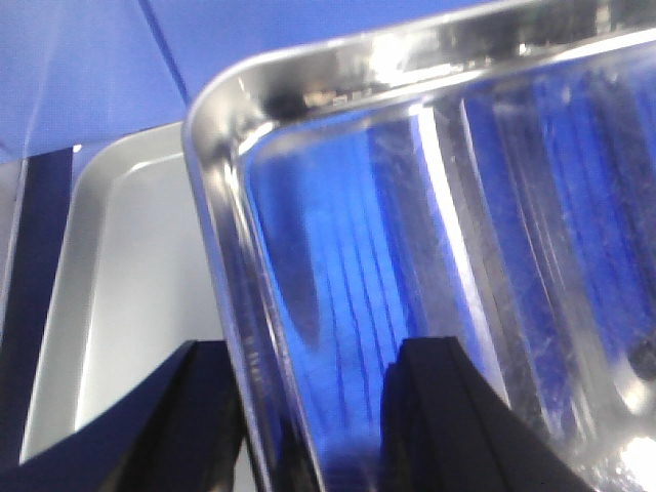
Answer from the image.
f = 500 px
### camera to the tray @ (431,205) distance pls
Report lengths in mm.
around 183 millimetres

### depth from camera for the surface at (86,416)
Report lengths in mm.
around 227 millimetres

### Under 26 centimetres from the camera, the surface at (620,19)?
yes

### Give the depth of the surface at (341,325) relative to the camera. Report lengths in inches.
around 6.3 inches

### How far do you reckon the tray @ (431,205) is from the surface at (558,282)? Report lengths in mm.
around 54 millimetres

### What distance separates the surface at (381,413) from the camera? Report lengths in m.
around 0.110 metres

